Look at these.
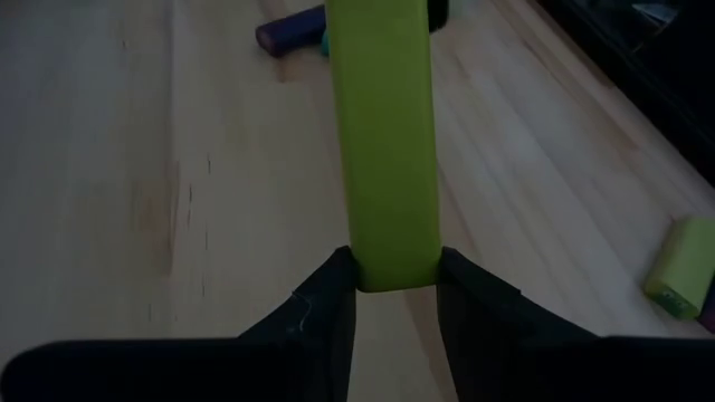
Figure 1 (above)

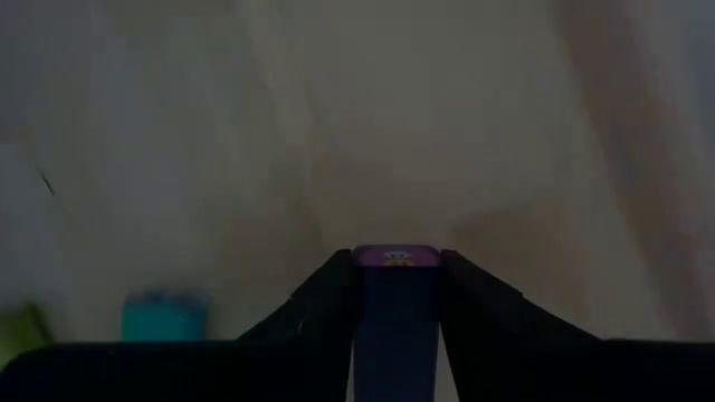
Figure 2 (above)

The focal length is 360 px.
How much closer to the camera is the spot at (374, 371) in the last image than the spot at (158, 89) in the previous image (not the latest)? 14.4 cm
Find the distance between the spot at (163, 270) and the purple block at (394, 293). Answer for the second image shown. roughly 9.4 cm
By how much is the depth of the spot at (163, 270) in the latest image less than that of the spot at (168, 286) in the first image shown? 3.3 cm
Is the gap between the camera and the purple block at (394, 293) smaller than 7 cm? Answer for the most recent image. no
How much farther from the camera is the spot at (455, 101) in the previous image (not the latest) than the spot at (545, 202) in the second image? 14.3 cm
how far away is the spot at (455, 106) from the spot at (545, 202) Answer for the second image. roughly 5.2 cm
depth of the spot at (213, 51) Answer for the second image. roughly 13.0 cm
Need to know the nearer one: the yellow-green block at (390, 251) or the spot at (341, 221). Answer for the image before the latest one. the yellow-green block at (390, 251)
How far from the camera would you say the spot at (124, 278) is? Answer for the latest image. roughly 13.4 cm
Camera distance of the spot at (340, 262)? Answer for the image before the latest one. roughly 9.3 cm
